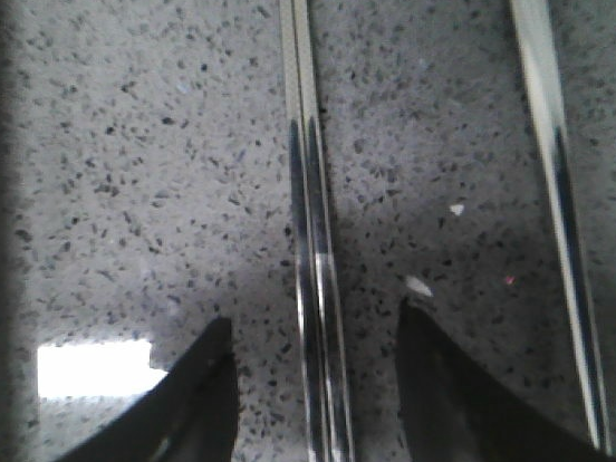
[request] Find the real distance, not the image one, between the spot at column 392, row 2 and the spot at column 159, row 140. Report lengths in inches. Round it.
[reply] 3 inches.
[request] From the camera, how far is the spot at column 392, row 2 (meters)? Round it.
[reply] 0.14 meters.
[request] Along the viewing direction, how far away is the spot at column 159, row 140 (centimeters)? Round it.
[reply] 15 centimeters.
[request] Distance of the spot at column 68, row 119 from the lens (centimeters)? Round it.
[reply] 15 centimeters.
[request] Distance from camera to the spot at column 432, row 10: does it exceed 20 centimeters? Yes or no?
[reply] No.
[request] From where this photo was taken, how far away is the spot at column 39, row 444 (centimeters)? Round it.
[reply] 15 centimeters.
